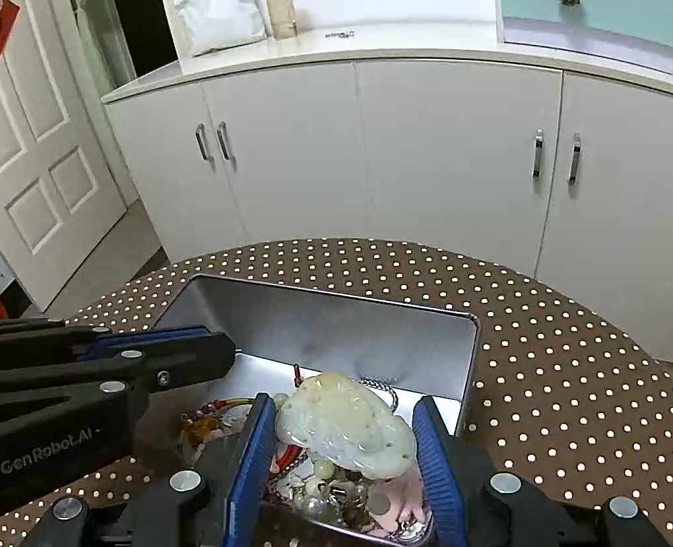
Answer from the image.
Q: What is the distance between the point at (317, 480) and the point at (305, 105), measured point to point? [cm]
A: 76 centimeters
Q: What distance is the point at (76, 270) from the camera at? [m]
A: 1.74 meters
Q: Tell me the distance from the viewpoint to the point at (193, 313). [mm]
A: 203 millimeters
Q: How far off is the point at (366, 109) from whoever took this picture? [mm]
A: 742 millimeters
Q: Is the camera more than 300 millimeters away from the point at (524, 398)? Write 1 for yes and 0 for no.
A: 0
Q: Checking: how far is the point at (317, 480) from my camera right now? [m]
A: 0.17 meters
